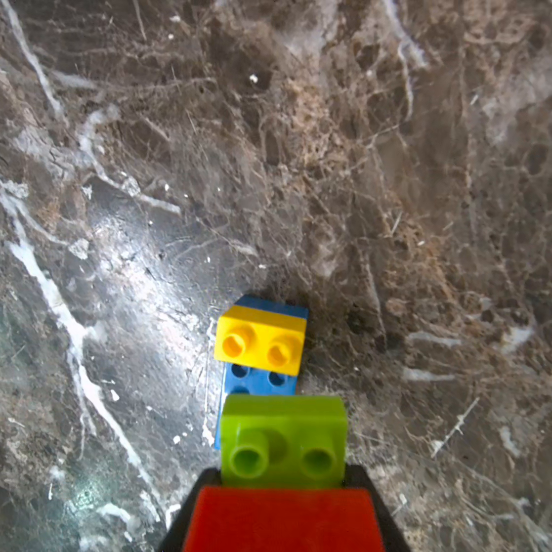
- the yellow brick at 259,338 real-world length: 3.2 cm
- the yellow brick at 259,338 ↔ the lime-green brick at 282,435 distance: 4.3 cm
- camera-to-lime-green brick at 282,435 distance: 8.2 cm
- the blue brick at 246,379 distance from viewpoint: 14.0 cm
